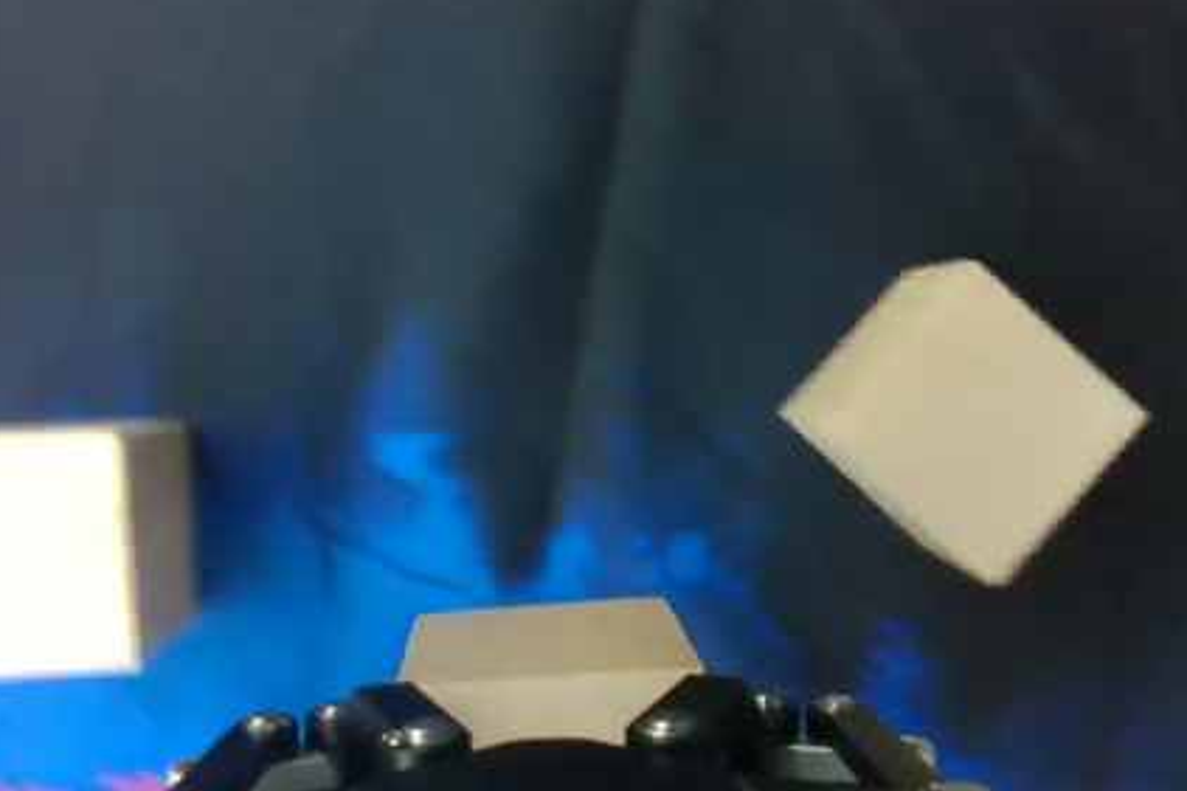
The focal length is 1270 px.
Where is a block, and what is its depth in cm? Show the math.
Position in the image: (952, 406)
Endpoints: (883, 507), (1046, 325)
Span in pixels = √((1046 - 883)² + (507 - 325)²) = 244 px
Physical span ≈ 6.2 cm
Depth = focal length · physical span / span in pixels = 1270 · 6.2 / 244 = 32.3 cm
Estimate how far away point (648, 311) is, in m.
0.382
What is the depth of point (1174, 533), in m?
0.382
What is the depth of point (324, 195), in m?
0.382
